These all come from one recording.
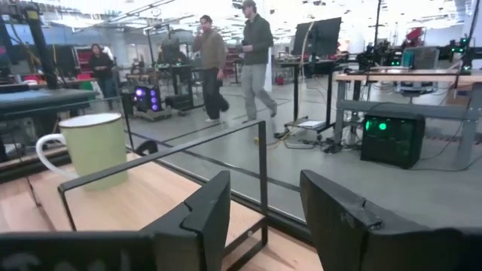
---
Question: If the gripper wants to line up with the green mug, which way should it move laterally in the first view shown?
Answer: left

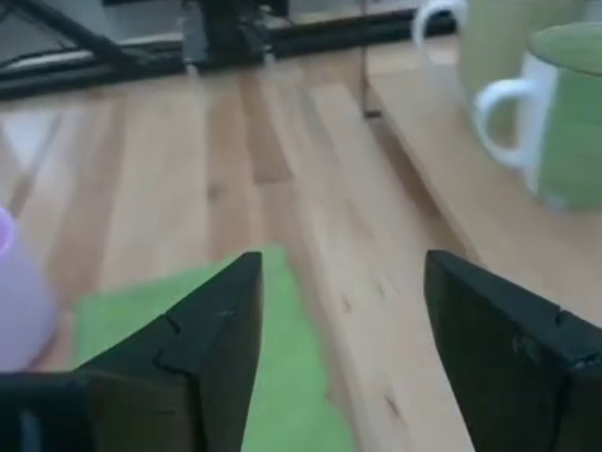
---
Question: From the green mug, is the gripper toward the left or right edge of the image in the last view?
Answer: left

